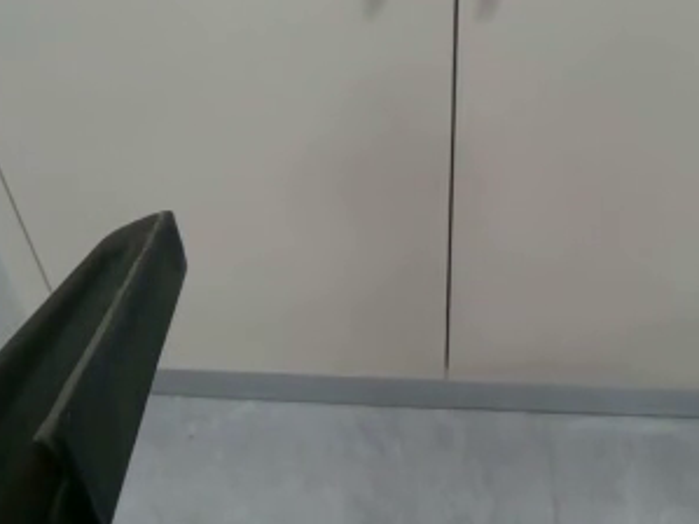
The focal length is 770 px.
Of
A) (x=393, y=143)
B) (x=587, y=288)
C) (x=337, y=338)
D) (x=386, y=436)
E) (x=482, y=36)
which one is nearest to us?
(x=482, y=36)

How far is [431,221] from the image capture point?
683mm

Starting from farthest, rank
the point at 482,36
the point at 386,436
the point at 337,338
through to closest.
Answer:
the point at 386,436 > the point at 337,338 > the point at 482,36

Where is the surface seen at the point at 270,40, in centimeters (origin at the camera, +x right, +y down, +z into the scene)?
(-6.1, -16.9, 59.0)

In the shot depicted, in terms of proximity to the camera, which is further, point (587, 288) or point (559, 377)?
point (559, 377)

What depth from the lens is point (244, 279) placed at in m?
0.758

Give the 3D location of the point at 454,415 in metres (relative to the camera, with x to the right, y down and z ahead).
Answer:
(0.128, 0.189, 0.915)

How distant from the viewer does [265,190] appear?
68.5 centimetres

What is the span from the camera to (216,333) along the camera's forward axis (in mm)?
812

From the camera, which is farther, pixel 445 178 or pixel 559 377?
pixel 559 377

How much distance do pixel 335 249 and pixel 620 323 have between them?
294mm

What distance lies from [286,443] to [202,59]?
0.478 metres

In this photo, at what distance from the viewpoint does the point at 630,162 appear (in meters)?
0.616

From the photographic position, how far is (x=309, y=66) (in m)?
0.600

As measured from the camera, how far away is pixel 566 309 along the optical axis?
2.410 ft

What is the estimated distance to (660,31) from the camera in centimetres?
54.1

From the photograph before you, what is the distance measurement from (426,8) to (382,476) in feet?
1.729

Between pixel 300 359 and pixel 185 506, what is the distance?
210mm

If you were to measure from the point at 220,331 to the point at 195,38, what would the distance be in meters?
0.325

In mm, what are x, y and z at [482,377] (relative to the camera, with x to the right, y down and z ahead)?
(144, 127, 813)

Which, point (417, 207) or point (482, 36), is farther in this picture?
point (417, 207)

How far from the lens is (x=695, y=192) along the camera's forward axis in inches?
24.63

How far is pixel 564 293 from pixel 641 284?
7.3 centimetres
